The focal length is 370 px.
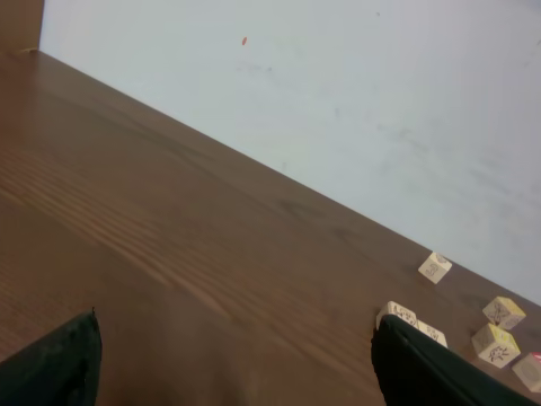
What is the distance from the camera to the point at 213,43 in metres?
0.570

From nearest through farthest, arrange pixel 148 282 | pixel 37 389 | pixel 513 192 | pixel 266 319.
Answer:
pixel 37 389, pixel 148 282, pixel 266 319, pixel 513 192

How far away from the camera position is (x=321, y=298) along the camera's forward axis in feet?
1.317

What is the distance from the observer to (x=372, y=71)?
1.778ft

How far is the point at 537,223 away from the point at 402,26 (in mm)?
354

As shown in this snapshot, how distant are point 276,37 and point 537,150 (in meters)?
0.402

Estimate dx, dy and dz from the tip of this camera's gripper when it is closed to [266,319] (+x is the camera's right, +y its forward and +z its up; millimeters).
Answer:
(5, 246, -75)

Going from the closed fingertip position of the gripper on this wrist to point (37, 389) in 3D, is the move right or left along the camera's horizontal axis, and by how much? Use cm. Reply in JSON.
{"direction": "left", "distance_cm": 3.4}

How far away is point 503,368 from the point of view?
440mm

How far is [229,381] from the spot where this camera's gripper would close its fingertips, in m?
0.205

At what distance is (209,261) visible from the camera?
37.2 centimetres

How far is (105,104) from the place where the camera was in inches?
22.21

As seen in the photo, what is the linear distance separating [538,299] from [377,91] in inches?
16.88

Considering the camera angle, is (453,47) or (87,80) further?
(87,80)

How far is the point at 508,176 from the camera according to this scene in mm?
560

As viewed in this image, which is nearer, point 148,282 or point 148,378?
point 148,378

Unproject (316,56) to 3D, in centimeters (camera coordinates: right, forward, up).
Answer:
(6.6, 54.9, 21.6)

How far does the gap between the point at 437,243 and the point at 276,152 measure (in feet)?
0.993

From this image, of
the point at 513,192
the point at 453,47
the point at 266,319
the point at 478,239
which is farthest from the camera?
the point at 478,239

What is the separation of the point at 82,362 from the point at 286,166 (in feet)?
1.823

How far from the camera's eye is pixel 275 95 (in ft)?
1.908

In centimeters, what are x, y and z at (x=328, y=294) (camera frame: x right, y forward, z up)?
(6.3, 41.2, -10.2)

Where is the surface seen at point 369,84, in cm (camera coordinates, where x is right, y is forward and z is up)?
(14.3, 54.8, 17.4)

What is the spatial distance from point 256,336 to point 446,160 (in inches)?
16.21

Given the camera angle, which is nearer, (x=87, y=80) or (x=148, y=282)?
(x=148, y=282)

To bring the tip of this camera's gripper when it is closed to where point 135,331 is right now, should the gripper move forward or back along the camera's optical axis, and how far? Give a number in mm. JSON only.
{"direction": "forward", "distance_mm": 176}

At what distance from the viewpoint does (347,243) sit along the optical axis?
530 mm
